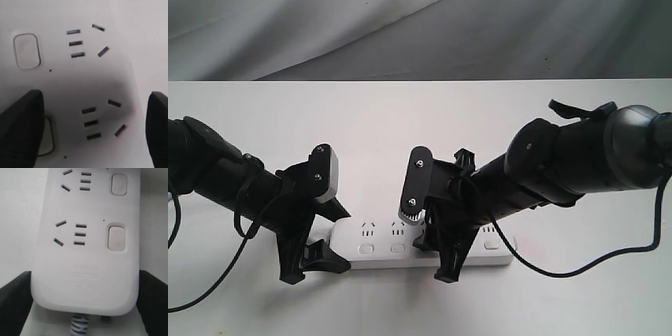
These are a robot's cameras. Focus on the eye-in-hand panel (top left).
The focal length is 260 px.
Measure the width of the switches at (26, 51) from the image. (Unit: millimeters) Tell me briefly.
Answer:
The real-world width of the switches at (26, 51) is close to 11 millimeters.
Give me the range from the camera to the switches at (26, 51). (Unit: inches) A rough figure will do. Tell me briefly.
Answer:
The switches at (26, 51) appears at a camera distance of 5 inches.
